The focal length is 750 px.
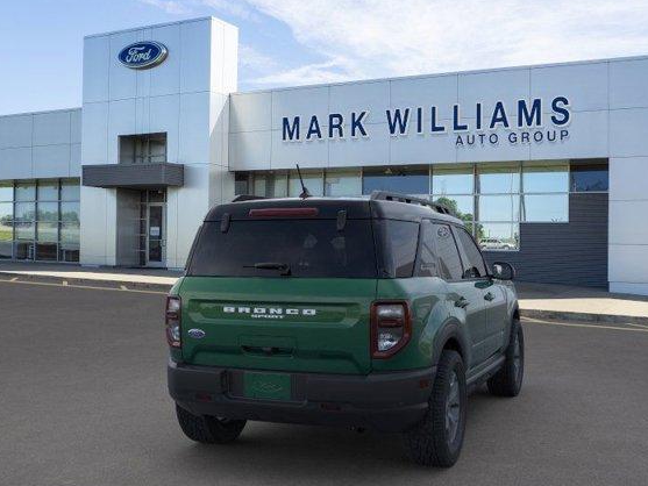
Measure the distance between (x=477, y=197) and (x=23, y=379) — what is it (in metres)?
17.7

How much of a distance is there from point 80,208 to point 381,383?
26.6 metres

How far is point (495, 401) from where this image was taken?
7.25 metres

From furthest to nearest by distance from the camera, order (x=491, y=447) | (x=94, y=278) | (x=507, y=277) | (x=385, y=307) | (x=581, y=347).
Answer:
1. (x=94, y=278)
2. (x=581, y=347)
3. (x=507, y=277)
4. (x=491, y=447)
5. (x=385, y=307)

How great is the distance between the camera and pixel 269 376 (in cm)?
477

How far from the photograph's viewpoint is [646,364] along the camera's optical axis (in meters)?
9.49

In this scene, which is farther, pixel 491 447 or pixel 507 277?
pixel 507 277

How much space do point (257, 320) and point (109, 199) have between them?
24658 mm

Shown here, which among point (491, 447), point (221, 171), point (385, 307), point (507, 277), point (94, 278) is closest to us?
point (385, 307)

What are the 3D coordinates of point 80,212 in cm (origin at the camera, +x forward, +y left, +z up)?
(2910, 948, 120)

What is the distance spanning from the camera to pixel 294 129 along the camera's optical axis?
25.4m

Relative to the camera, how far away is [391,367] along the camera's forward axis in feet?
15.2

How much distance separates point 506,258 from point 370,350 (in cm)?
1879

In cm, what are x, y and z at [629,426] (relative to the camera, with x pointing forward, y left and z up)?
(630, -260, -156)

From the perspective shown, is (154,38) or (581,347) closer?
(581,347)

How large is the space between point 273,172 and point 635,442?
22190 mm

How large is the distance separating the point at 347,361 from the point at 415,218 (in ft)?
4.23

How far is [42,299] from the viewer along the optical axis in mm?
16727

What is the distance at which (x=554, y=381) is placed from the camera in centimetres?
825

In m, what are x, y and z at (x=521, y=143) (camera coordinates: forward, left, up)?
(22.04, -5.84, 2.94)

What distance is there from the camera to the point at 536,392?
7685mm

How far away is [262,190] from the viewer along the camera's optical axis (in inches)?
1082

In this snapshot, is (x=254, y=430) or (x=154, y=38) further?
(x=154, y=38)
